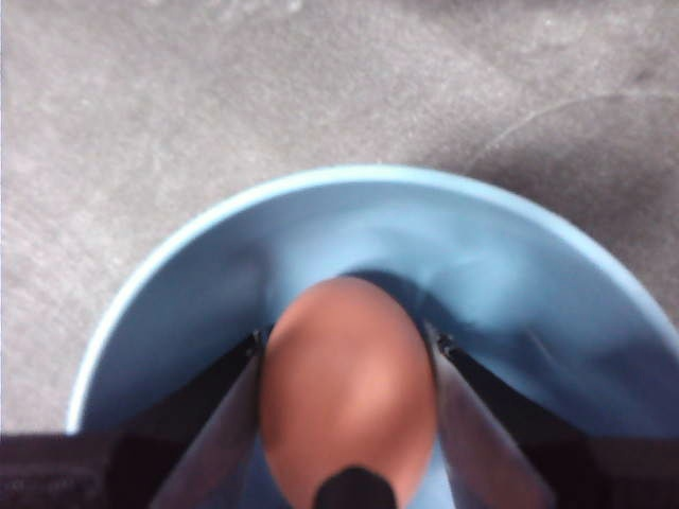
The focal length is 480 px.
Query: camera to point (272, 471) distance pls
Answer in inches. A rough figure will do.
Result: 4 in
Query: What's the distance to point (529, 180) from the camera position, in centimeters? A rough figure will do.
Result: 14 cm
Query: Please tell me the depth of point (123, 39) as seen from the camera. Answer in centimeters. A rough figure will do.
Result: 17 cm
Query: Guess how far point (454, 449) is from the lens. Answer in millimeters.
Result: 106 mm
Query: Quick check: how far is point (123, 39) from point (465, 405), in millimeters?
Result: 160 mm
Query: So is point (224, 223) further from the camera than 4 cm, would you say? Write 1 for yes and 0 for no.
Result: 1
